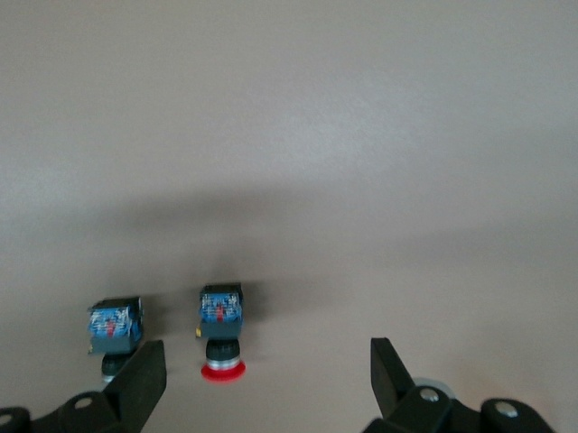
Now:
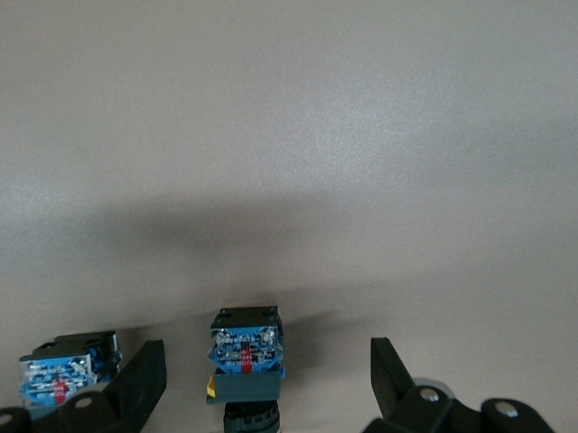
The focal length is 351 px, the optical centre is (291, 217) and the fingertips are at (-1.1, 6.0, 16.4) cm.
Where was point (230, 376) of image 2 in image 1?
[210, 324]
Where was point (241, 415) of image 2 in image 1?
[216, 345]
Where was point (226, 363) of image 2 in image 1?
[207, 316]
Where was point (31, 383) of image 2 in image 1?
[93, 324]
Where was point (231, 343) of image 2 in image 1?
[211, 303]
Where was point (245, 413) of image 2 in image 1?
[218, 344]
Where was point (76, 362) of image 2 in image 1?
[120, 311]
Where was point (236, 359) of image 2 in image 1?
[213, 313]
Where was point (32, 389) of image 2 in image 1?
[94, 328]
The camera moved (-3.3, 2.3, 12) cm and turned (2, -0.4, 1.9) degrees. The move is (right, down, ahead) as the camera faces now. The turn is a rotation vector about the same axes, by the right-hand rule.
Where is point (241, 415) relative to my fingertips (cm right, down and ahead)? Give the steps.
Match in image 1: (216, 345)
Lens distortion: small
Corrected for the turn = (216, 345) rotated by (-2, 0.4, -1.9) degrees = (222, 361)
Disparity in y = 361 − 415 = -54 px
Pixels from centre = 361 − 217 = 144 px
Depth = (focal length × move down − pixels from centre × move ahead) / disparity = (351 × 2.3 − 144 × 12) / (-54) = (807.3 − 1728) / (-54) = -920.7 / (-54) = 17.1 cm
Right of the camera = (x − centre x) × depth / focal length = (241 − 291) × 17.1 / 351 = -2.4 cm
Down from the camera = (y − centre y) × depth / focal length = (415 − 217) × 17.1 / 351 = 9.6 cm
Offset = (right, down, depth) − fingertips = (-2.4, 9.6, 17.1) − (-1.1, 6.0, 16.4) = (-1.3, 3.6, 0.7) cm
Between the fingers? no
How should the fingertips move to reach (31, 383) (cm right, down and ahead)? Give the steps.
Match in image 1: (93, 324)
Lens distortion: small
Corrected for the turn = (93, 324) rotated by (-2, 0.4, -1.9) degrees = (98, 344)
Disparity in x = 98 − 31 = 67 px
Pixels from centre = 98 − 291 = -193 px
Depth = (focal length × move right − pixels from centre × move ahead) / disparity = (351 × (-3.3) − (-193) × 12) / 67 = (-1158.3 − (-2316)) / 67 = 1157.7 / 67 = 17.3 cm
Right of the camera ≈ -13.0 cm
Down from the camera ≈ 8.3 cm
Offset = (right, down, depth) − fingertips = (-13.0, 8.3, 17.3) − (-1.1, 6.0, 16.4) = (-11.9, 2.3, 0.9) cm
Between the fingers? no
